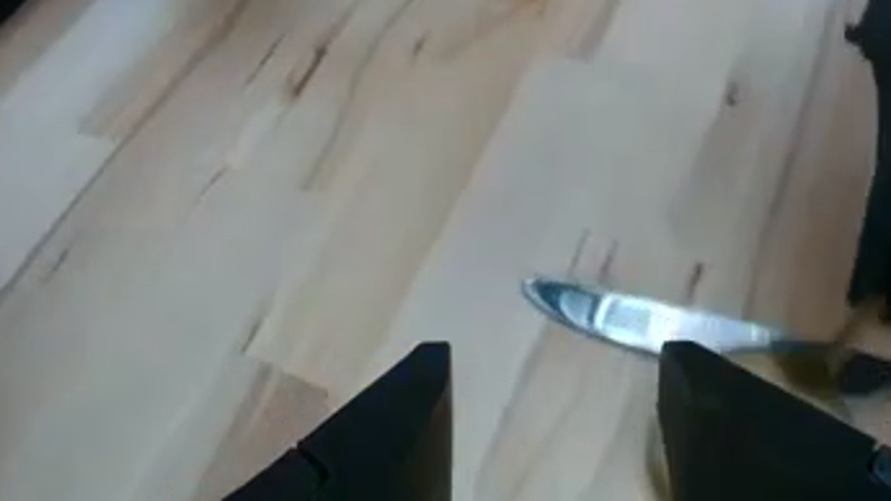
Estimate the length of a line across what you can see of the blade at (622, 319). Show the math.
Real size ≈ 6.8 cm
Opposite edges: (527, 298), (759, 350)
Size in the image = √((759 - 527)² + (350 - 298)²) = 238 px
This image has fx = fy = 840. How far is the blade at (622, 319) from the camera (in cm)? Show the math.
Distance = focal length × real size / size in the image = 840 × 6.8 / 238 = 24.0 cm
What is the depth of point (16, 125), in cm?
32.0
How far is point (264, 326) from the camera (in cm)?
25.9
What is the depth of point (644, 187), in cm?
27.2
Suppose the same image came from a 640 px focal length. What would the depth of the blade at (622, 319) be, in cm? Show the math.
Distance = focal length × real size / size in the image = 640 × 6.8 / 238 = 18.3 cm
